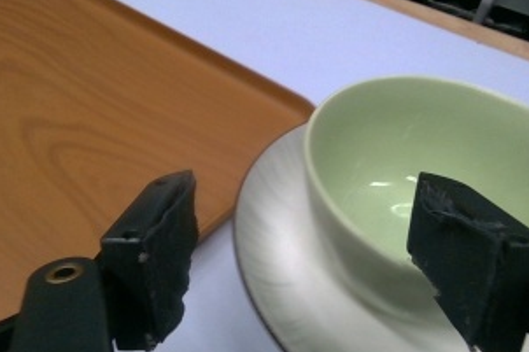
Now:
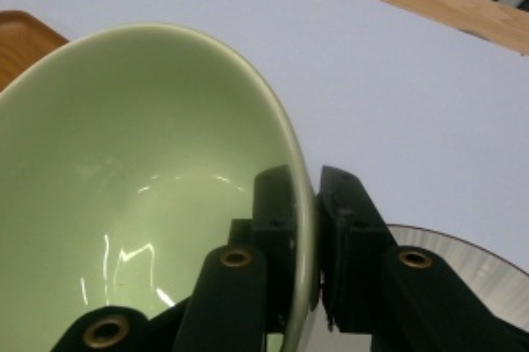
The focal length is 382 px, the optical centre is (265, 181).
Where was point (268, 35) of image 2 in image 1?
[278, 13]
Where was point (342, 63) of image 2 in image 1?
[340, 36]
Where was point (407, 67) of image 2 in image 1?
[392, 43]
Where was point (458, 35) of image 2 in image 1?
[430, 29]
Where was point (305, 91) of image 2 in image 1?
[312, 50]
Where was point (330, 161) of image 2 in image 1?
hidden
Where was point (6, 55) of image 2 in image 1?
[38, 0]
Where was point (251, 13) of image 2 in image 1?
out of view
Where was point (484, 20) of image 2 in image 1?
[447, 27]
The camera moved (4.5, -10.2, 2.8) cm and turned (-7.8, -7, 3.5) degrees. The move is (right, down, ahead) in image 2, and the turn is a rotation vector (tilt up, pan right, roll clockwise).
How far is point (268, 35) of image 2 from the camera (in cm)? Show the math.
In image 1: (278, 13)
Lens distortion: small
With the camera's turn undone = (278, 13) rotated by (7.8, 7, -3.5) degrees = (315, -58)
Parallax in y = -58 − 35 = -93 px
Pixels from centre = -58 − 181 = -239 px
Depth = (focal length × move down − pixels from centre × move ahead) ÷ parallax = (382 × (-10.2) − (-239) × 2.8) ÷ (-93) = (-3896.4 − (-669.2)) ÷ (-93) = -3227.2 ÷ (-93) = 34.7 cm
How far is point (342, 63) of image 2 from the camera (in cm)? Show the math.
In image 1: (340, 36)
Lens distortion: small
With the camera's turn undone = (340, 36) rotated by (7.8, 7, -3.5) degrees = (385, -40)
Parallax in y = -40 − 63 = -103 px
Pixels from centre = -40 − 181 = -221 px
Depth = (focal length × move down − pixels from centre × move ahead) ÷ parallax = (382 × (-10.2) − (-221) × 2.8) ÷ (-103) = (-3896.4 − (-618.8)) ÷ (-103) = -3277.6 ÷ (-103) = 31.8 cm
